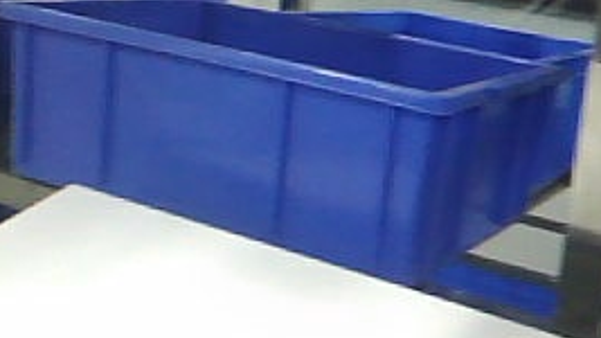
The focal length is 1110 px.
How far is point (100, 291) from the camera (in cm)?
80.6
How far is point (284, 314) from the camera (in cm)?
78.7
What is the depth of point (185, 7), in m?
1.31
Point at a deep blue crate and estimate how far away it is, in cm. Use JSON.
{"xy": [361, 147], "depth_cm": 90.2}
